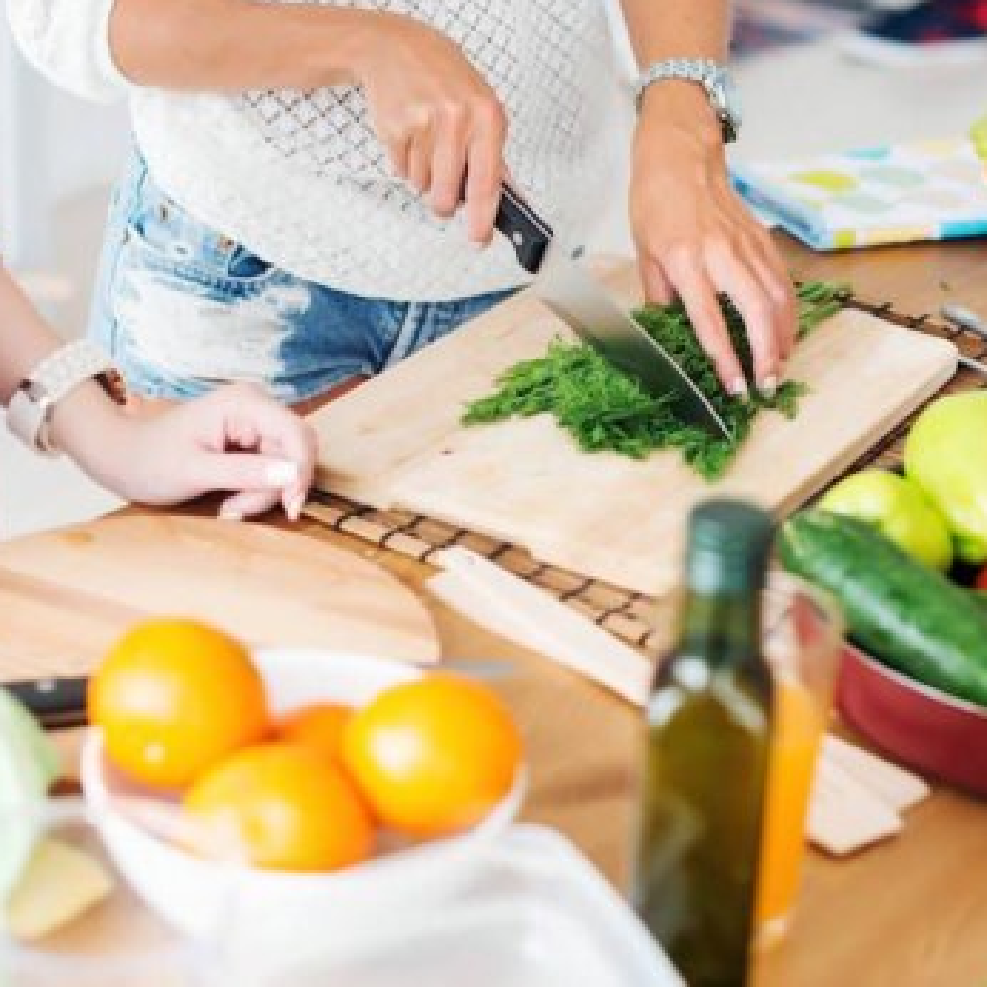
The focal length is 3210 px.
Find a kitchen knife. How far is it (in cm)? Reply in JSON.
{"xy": [75, 694], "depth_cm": 134.5}
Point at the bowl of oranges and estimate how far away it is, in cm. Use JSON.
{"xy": [292, 785], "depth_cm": 116.4}
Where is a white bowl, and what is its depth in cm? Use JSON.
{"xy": [280, 897], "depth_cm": 115.5}
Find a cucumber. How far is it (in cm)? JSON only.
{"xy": [905, 609], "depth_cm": 135.4}
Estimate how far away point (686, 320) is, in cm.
173.8
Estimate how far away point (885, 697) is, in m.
1.362
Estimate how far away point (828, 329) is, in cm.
180.5
